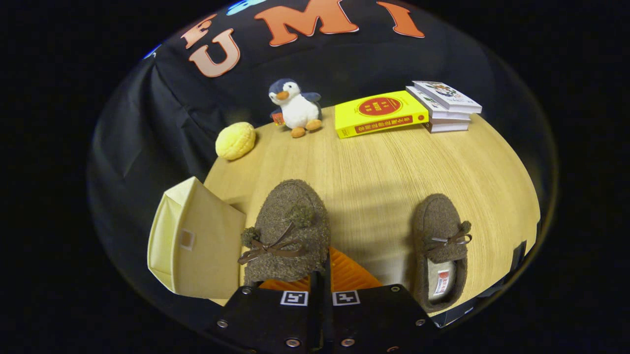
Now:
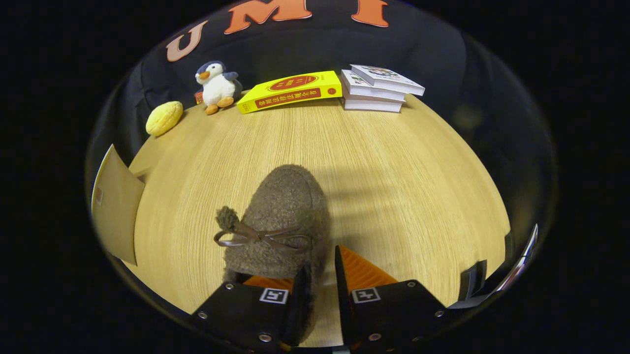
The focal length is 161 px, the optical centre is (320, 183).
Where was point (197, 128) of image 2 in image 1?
[294, 154]
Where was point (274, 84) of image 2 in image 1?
[360, 107]
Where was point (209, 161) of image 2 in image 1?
[342, 190]
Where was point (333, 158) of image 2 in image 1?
[446, 180]
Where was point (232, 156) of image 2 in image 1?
[366, 184]
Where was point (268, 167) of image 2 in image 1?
[406, 193]
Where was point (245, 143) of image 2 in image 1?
[373, 171]
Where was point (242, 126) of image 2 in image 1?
[356, 153]
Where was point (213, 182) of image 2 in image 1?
[359, 210]
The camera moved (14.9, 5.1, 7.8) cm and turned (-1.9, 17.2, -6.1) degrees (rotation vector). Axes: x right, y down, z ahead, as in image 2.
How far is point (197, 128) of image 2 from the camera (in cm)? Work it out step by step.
Same point in image 1: (294, 154)
Lens distortion: too large to triangulate
Estimated depth ≈ 32.2 cm
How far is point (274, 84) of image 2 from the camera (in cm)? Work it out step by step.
Same point in image 1: (360, 107)
Lens distortion: too large to triangulate
Estimated depth ≈ 36.2 cm
